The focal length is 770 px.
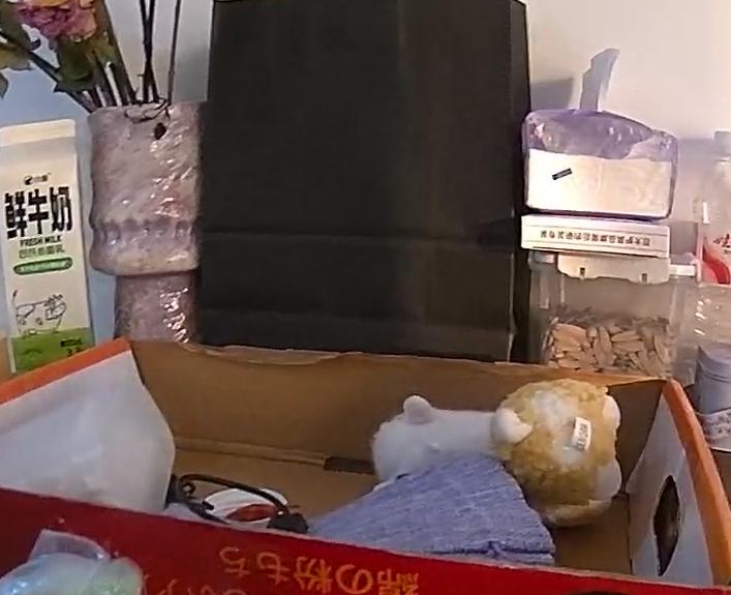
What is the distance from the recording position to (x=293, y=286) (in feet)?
1.987

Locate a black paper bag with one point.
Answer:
(365, 170)

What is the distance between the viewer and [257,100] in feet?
1.967

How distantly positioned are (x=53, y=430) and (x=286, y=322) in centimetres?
33.0

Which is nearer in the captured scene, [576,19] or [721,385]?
[721,385]

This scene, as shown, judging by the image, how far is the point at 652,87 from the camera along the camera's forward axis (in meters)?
0.600

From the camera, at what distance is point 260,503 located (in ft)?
1.102

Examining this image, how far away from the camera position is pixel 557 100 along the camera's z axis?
2.053 feet

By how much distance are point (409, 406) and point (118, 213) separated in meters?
0.366

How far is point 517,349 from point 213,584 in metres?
0.384

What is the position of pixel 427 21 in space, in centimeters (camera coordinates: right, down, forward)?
(4.7, -20.7, 54.7)

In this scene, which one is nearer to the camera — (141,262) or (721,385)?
(721,385)

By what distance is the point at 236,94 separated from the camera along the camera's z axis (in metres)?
0.605

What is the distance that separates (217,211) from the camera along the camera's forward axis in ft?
2.037

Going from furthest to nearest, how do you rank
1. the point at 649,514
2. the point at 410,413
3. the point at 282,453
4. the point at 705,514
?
the point at 282,453, the point at 410,413, the point at 649,514, the point at 705,514

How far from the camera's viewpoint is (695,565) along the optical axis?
8.47 inches

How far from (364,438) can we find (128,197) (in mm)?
324

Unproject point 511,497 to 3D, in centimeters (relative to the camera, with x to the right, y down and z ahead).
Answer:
(5.6, 7.5, 28.4)
